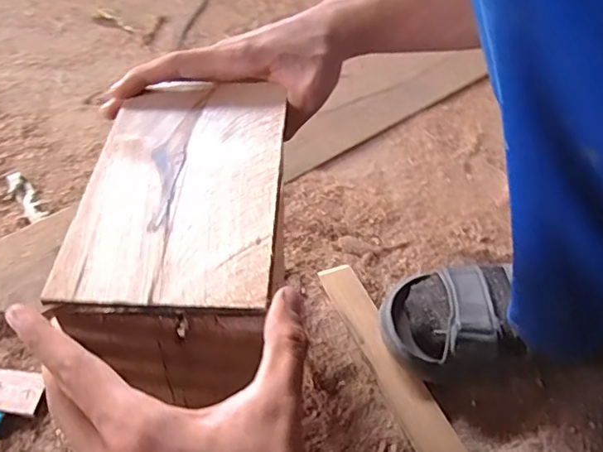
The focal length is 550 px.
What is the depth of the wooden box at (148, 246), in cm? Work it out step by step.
Edges: (174, 81), (174, 406)
Real span ≈ 20.7 cm
Apparent span = 406 - 81 = 325 px
Distance = focal length · real span / apparent span = 550 · 20.7 / 325 = 35.0 cm
